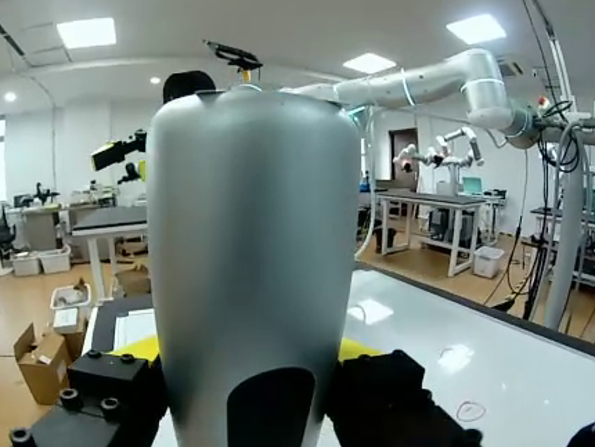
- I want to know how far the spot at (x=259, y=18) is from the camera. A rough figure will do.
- Roughly 248 cm
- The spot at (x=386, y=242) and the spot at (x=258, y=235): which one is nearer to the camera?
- The spot at (x=258, y=235)
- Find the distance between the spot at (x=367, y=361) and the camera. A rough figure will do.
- Roughly 9 cm
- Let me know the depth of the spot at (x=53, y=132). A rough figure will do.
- Roughly 350 cm
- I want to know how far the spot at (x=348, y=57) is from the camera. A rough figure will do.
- Roughly 365 cm
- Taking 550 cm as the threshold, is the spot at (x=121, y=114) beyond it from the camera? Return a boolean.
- False
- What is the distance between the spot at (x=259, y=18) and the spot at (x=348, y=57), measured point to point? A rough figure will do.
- Roughly 162 cm
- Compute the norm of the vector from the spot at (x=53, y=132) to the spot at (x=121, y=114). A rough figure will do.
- Roughly 130 cm
